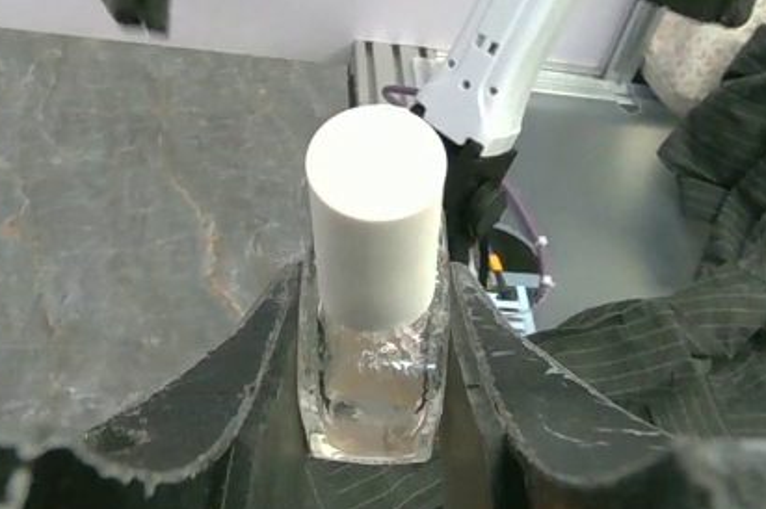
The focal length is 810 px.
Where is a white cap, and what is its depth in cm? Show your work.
Pixel: (376, 153)
Edges: (313, 218), (441, 218)
Span in the image = 441 - 313 = 128 px
Real span: about 1.4 cm
Distance = focal length * real span / span in the image = 810 * 1.4 / 128 = 8.9 cm
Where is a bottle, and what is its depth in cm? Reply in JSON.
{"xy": [376, 288], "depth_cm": 9.7}
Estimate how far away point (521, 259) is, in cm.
67.0
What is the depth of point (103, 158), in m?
0.670
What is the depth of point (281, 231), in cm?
64.9
